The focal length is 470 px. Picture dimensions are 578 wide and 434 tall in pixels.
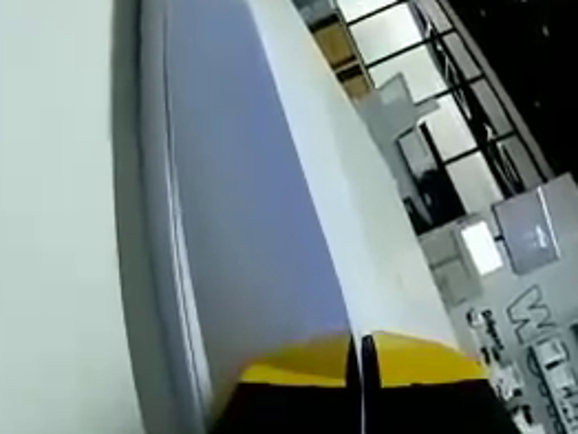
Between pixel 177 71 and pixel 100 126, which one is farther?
pixel 177 71

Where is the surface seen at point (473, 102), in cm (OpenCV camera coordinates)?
(214.9, -131.5, 500.7)

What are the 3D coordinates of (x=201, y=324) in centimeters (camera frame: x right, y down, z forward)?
(-2.1, 2.6, 10.9)

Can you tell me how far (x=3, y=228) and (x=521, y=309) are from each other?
548.8 cm

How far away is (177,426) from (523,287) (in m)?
5.490

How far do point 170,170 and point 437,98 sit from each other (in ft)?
17.956

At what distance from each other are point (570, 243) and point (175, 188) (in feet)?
18.389

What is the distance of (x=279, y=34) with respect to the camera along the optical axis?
47.8cm

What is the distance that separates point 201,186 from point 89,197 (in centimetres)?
3.9

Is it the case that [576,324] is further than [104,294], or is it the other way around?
[576,324]

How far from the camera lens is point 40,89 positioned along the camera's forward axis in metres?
0.099

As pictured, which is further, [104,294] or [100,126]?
[100,126]

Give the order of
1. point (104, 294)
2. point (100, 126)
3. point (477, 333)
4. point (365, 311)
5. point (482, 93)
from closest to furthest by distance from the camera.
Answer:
point (104, 294) → point (100, 126) → point (365, 311) → point (477, 333) → point (482, 93)

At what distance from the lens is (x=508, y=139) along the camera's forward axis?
16.163ft

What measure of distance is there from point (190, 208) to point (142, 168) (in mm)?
23

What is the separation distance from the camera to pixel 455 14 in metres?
5.131

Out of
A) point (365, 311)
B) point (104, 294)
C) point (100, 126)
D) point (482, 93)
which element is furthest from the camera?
point (482, 93)

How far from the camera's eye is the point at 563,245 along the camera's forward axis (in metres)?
4.710

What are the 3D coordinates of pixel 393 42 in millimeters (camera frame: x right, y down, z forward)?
(1237, -2082, 5181)

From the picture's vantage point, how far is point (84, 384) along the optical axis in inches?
3.21

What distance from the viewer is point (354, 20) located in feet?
17.327

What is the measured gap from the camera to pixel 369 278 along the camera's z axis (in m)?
0.404

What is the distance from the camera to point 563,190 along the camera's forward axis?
478.6 centimetres
